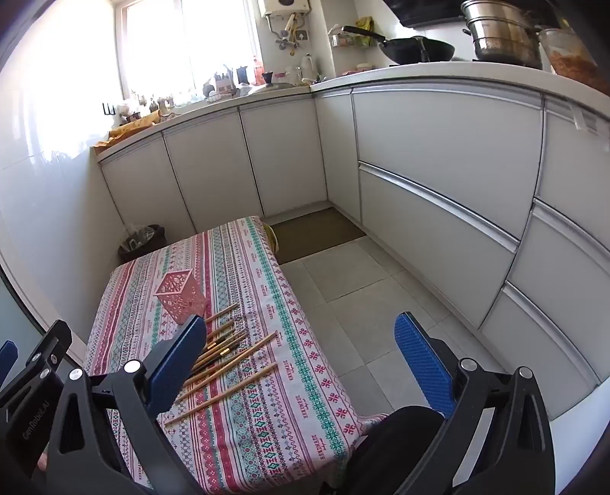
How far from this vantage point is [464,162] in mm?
431

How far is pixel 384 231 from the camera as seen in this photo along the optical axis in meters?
0.928

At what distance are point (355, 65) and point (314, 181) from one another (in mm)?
887

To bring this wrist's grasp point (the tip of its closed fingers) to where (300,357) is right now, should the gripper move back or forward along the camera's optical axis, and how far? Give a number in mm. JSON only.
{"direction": "forward", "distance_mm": 234}

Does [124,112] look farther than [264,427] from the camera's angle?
Yes

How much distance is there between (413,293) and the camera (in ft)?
2.684

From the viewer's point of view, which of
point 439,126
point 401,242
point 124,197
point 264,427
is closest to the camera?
point 264,427

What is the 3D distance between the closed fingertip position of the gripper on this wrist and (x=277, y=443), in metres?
0.260

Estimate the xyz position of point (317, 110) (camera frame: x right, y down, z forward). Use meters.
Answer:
(0.084, -0.744, 1.072)

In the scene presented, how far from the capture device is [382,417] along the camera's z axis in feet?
1.001

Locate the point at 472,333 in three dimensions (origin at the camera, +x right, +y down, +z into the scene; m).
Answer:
(0.584, 0.278, 0.608)

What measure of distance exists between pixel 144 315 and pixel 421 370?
62.5 cm

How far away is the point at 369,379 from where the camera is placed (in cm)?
59.0

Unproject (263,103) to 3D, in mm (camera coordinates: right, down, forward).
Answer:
(-187, -739, 988)

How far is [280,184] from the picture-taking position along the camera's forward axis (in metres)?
1.249

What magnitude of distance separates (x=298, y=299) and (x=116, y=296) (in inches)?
26.09

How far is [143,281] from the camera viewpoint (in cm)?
61.3

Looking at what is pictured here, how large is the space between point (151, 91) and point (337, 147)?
1.423 m

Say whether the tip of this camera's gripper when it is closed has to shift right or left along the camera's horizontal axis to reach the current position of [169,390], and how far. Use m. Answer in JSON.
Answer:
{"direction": "left", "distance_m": 0.051}

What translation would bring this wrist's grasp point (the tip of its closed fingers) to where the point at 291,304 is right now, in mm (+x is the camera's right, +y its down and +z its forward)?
(-21, 70, 341)

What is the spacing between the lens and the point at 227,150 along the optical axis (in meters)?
1.056

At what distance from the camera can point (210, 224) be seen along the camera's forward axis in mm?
1230

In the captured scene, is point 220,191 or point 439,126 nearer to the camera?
point 439,126

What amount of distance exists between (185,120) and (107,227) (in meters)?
0.644

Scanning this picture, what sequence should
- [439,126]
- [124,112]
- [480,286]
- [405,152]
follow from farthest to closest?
[124,112] → [405,152] → [480,286] → [439,126]

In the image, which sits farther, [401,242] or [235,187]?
[235,187]

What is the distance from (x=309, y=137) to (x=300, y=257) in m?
0.646
